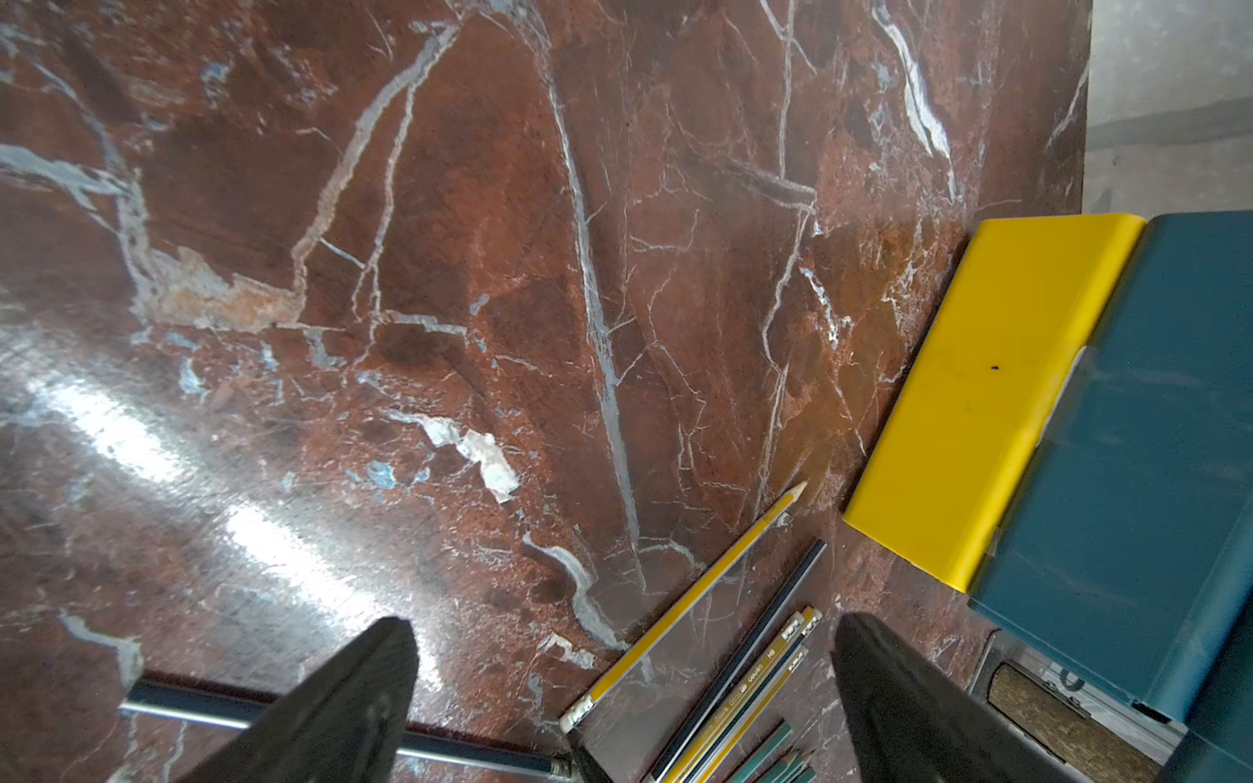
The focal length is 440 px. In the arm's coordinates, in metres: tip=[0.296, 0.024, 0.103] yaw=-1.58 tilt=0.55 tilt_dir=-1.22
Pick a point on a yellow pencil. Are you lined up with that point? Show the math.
Yellow pencil: pixel (611, 678)
Spot straight below the gripper: (505, 466)
Gap right in the picture ≈ 0.044 m
Gap up in the picture ≈ -0.121 m
Picture right, in the arm's axes = (cos(yaw), sin(yaw)) = (cos(-1.58), sin(-1.58)) = (-0.009, -1.000)
Picture up, in the arm's axes = (-sin(yaw), cos(yaw)) = (1.000, -0.009)
Move = gap right × picture right + gap up × picture up = 0.044 × (-0.009, -1.000) + (-0.121) × (1.000, -0.009) = (-0.121, -0.043) m
New position = tip + move = (0.296, 0.024) + (-0.121, -0.043) = (0.175, -0.019) m
Length of the move = √((-0.121)² + (-0.043)²) = 0.128 m
Lined up (within 0.02 m)? 0.128 ≥ 0.02, so no
